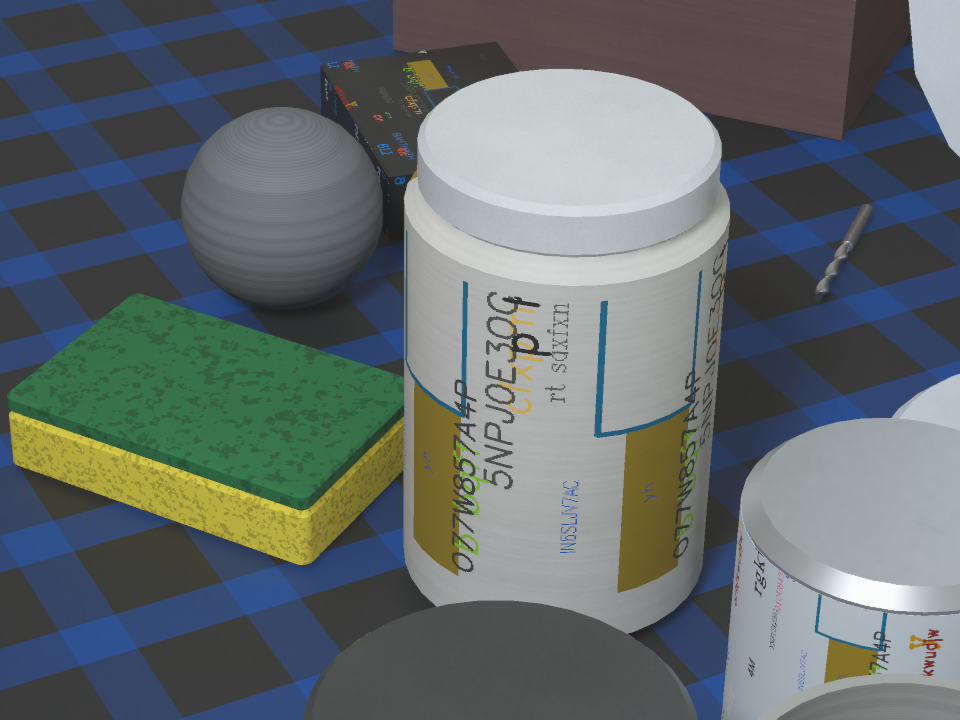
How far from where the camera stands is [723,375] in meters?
0.847

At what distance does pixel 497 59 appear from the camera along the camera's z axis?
3.203 feet

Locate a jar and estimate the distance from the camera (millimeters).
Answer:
[562, 344], 669 millimeters

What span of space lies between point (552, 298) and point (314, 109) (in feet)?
1.164

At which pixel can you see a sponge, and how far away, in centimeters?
(213, 427), 77.0 centimeters

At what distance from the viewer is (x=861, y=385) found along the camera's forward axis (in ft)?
2.769

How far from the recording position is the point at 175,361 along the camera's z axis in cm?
80.0

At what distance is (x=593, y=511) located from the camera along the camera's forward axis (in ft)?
2.291

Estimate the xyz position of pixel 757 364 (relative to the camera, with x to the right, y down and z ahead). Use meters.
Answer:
(0.090, 0.001, 0.853)

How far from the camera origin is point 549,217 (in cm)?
65.3

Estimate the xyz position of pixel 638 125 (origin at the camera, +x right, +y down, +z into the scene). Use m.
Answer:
(0.042, -0.062, 0.689)

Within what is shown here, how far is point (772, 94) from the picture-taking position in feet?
3.226

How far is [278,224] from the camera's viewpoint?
834 millimetres

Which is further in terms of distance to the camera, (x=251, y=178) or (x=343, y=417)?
(x=251, y=178)

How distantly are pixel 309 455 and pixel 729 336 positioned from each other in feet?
0.571

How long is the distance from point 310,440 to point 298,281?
9.4 centimetres

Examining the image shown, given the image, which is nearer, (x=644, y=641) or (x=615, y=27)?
(x=644, y=641)

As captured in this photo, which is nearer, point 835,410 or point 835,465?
point 835,465

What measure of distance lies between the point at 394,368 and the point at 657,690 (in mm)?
335
